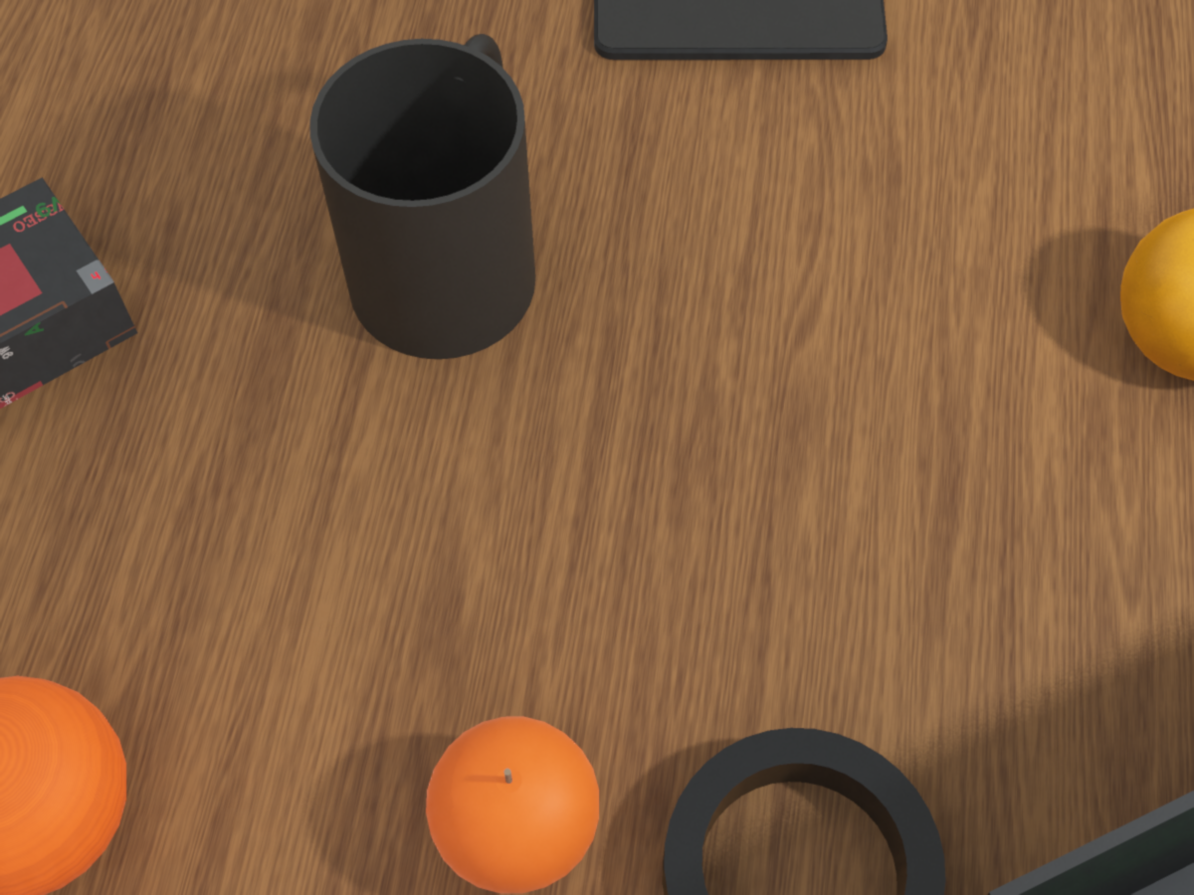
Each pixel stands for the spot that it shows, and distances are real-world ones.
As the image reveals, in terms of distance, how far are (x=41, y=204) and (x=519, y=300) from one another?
0.218 meters

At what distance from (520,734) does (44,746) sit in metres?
0.169

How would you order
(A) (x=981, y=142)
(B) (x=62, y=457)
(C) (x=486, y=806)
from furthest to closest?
(A) (x=981, y=142) → (B) (x=62, y=457) → (C) (x=486, y=806)

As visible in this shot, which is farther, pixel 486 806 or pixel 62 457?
pixel 62 457

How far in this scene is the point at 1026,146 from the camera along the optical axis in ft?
2.614

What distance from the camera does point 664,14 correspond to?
0.828 meters

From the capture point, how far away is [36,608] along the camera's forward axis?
683 millimetres

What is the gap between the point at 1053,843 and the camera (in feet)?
2.078

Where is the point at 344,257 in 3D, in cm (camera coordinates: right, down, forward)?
(-10.9, -8.2, 70.4)

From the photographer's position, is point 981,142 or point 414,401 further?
point 981,142

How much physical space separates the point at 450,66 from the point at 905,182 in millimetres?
234

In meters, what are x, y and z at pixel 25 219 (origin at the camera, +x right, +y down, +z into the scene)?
(-0.254, -0.101, 0.726)

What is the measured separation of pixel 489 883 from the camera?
23.31 inches

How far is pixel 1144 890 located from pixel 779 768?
145 mm

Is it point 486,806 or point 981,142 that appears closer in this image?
point 486,806

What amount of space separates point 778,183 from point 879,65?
3.62 inches

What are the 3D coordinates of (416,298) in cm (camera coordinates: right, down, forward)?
(-7.7, -6.4, 69.8)

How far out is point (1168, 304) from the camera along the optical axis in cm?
68.8

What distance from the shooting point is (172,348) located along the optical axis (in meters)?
0.744

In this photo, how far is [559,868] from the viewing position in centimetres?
59.3

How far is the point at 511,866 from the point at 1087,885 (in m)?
0.197

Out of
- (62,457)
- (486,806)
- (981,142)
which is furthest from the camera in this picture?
(981,142)

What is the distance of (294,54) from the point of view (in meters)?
0.828
